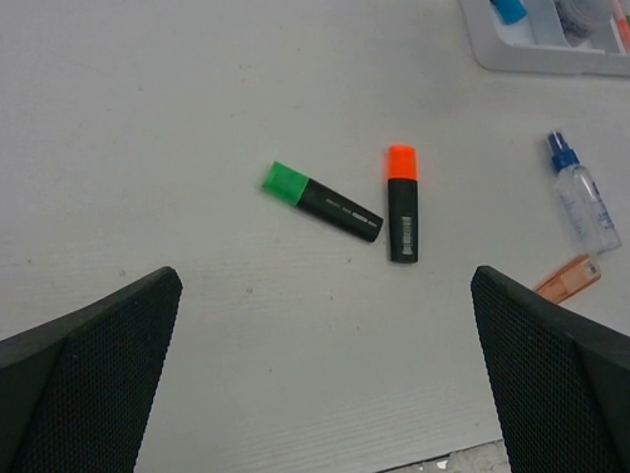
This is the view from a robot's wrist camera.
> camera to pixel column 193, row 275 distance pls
approximately 14.7 in
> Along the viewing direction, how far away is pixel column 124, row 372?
approximately 4.6 in
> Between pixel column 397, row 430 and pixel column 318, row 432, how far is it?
approximately 2.5 in
